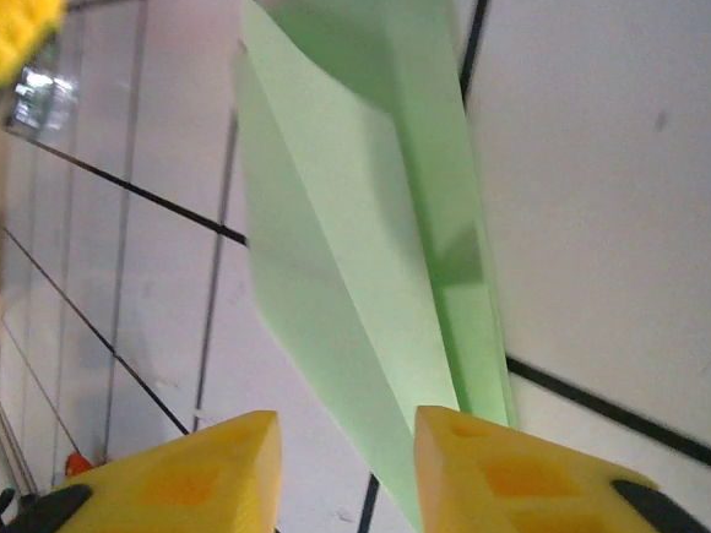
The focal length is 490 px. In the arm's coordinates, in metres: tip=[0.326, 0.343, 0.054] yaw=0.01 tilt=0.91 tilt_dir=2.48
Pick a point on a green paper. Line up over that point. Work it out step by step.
Green paper: pixel (372, 267)
Spot straight below the gripper: (461, 395)
Error right in the picture ≈ -0.028 m
Error up in the picture ≈ 0.033 m
Picture right, in the arm's axes = (cos(yaw), sin(yaw)) = (cos(0.01), sin(0.01)) = (1.000, 0.010)
Picture up, in the arm's axes = (-sin(yaw), cos(yaw)) = (-0.010, 1.000)
Move = error right × picture right + error up × picture up = -0.028 × (1.000, 0.010) + 0.033 × (-0.010, 1.000) = (-0.028, 0.033) m
Goal = tip + move = (0.326, 0.343) + (-0.028, 0.033) = (0.298, 0.376) m
Distance to move = √((-0.028)² + 0.033²) = 0.043 m
Lined up to begin with (within 0.02 m)? 0.043 ≥ 0.02, so no
